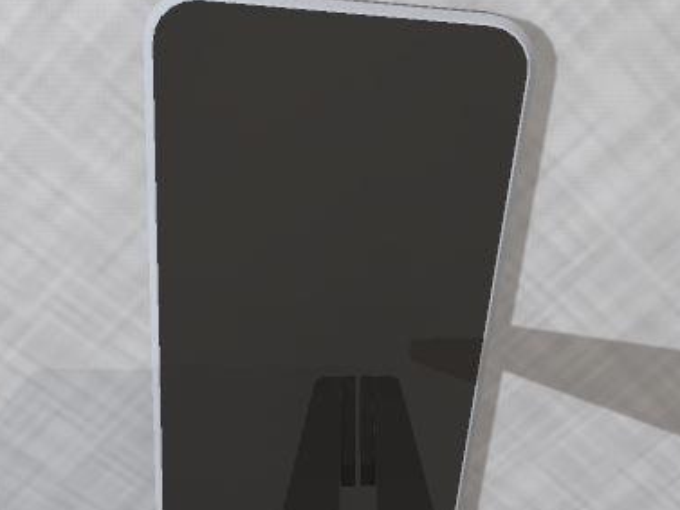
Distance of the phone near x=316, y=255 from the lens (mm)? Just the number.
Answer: 144
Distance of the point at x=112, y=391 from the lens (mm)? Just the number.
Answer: 167
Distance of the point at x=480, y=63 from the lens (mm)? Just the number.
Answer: 127
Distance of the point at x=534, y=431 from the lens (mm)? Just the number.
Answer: 174
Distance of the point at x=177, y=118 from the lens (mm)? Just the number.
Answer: 132
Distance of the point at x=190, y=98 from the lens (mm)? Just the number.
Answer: 130
